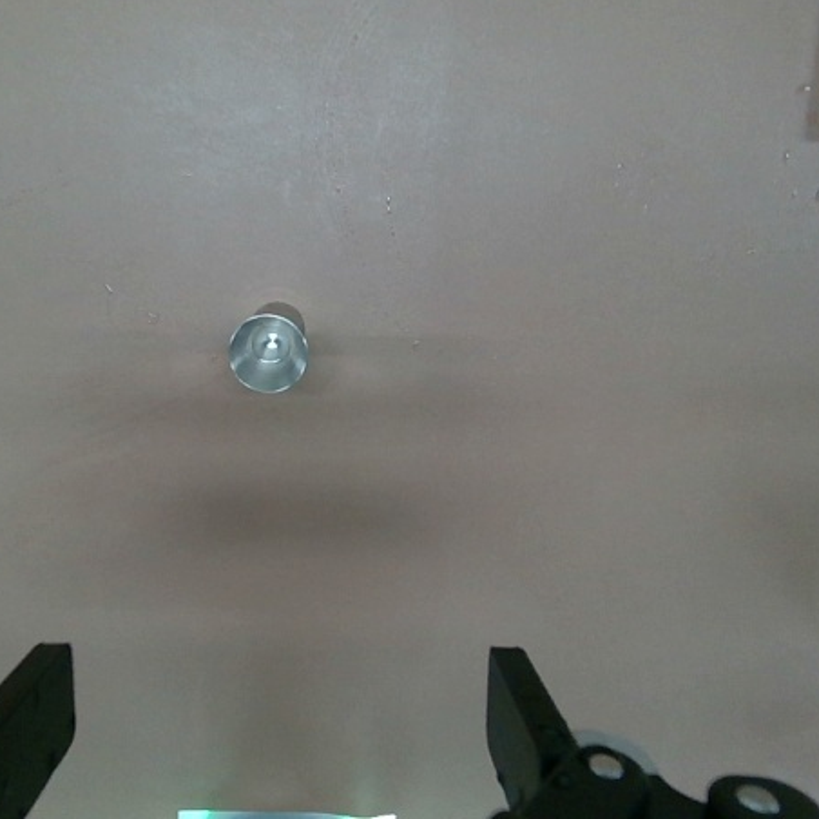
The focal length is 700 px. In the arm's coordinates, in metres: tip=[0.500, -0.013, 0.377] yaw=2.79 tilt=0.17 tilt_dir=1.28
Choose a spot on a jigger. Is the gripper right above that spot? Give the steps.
Jigger: at (267, 354)
Going straight down, the gripper lands at: (309, 345)
Offset right in the picture ≈ -0.023 m
Offset up in the picture ≈ 0.016 m
Picture right, in the arm's axes = (cos(yaw), sin(yaw)) = (cos(2.79), sin(2.79)) = (-0.939, 0.344)
Picture up, in the arm's axes = (-sin(yaw), cos(yaw)) = (-0.344, -0.939)
Move = offset right × picture right + offset up × picture up = -0.023 × (-0.939, 0.344) + 0.016 × (-0.344, -0.939) = (0.016, -0.023) m
Target = tip + move = (0.500, -0.013) + (0.016, -0.023) = (0.516, -0.036) m
Length of the move = √(0.016² + (-0.023)²) = 0.028 m
Lined up (within 0.02 m)? 0.028 ≥ 0.02, so no
